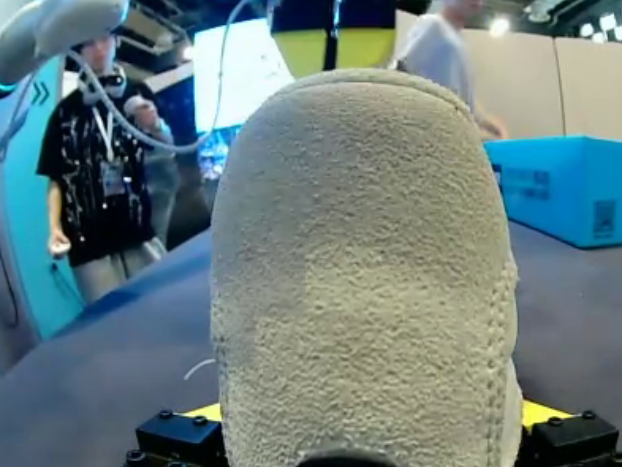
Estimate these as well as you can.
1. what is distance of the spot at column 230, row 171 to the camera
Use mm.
About 77 mm from the camera.
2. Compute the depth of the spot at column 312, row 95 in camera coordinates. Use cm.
It's about 6.9 cm away.
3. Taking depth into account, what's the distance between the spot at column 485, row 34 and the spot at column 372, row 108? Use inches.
~103.2 in
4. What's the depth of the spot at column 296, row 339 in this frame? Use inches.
About 2.4 in from the camera.
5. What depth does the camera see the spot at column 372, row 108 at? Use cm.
Estimated at 6.5 cm.
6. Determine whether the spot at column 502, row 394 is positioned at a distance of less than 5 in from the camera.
yes
